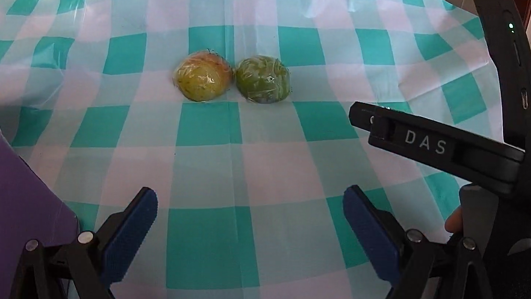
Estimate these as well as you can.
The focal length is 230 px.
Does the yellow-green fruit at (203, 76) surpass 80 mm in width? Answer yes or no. No
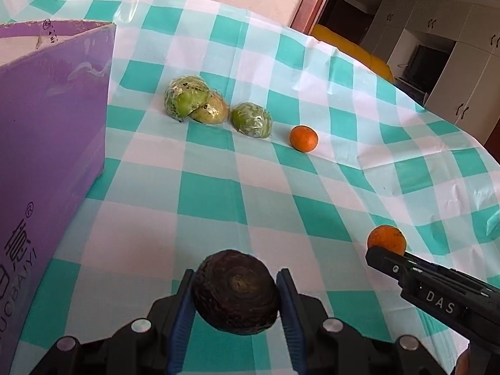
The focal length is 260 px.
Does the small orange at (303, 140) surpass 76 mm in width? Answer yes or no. No
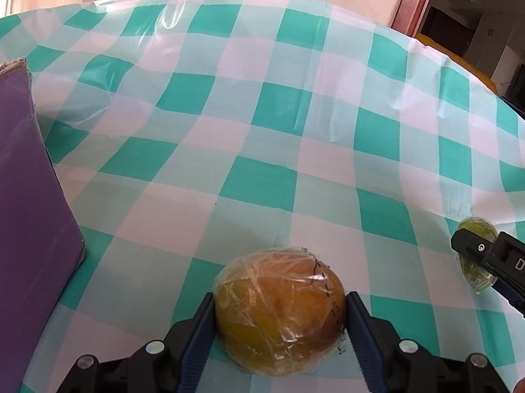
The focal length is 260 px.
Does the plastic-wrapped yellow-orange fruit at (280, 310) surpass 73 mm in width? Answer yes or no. No
